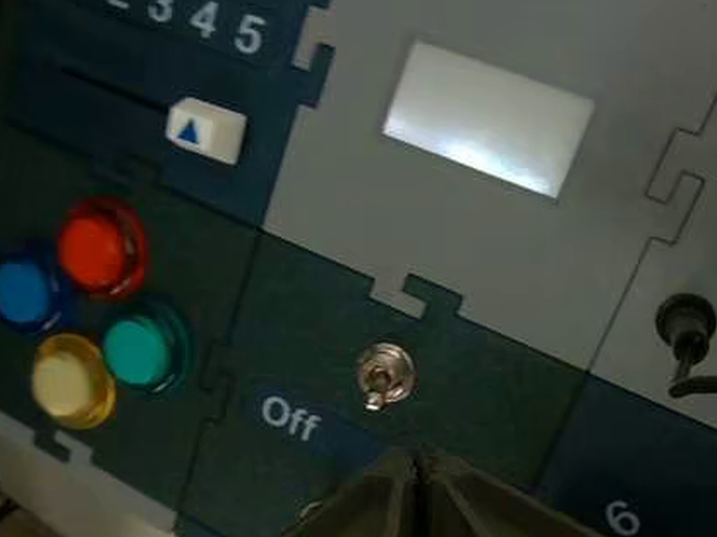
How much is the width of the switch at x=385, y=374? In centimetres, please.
1.8
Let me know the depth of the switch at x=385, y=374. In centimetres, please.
20.6
